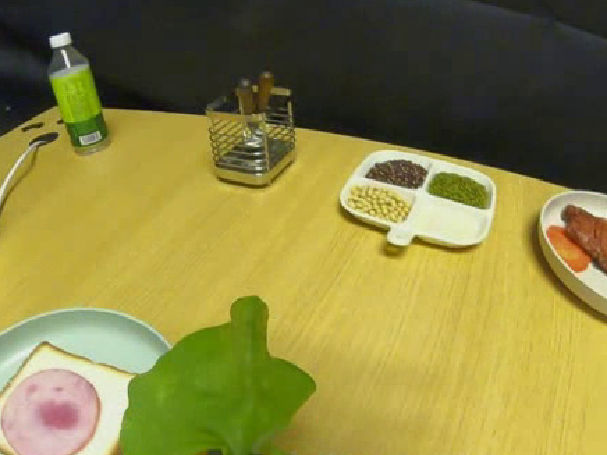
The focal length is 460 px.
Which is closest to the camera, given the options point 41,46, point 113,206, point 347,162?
point 113,206

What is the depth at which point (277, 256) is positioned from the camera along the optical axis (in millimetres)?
423

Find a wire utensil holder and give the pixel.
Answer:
(251, 135)

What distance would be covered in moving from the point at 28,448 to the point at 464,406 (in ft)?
0.982

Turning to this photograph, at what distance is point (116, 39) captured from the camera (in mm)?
709

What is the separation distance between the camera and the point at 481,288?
0.383m

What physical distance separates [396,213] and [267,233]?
13.1 centimetres

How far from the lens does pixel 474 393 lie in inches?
11.54

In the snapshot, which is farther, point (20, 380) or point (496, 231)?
point (496, 231)

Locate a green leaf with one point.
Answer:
(215, 397)

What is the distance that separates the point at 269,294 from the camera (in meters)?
0.381

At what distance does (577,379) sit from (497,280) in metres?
0.129

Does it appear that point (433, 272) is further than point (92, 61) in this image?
No

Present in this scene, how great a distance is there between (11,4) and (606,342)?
45.15 inches

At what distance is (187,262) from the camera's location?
1.371 feet

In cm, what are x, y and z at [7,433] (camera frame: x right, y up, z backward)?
(-19.5, -15.4, -22.7)

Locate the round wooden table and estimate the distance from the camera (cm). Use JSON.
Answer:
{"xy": [524, 388], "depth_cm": 29.3}

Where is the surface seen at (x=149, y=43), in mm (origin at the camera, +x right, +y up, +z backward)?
(-248, 371, -696)

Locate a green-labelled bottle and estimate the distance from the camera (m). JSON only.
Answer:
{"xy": [77, 92], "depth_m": 0.568}

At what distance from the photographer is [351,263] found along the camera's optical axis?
413 mm

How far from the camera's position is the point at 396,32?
1.842ft
